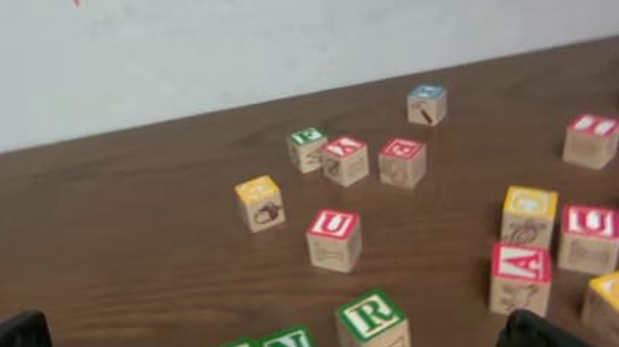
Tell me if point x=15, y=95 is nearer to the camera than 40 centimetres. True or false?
False

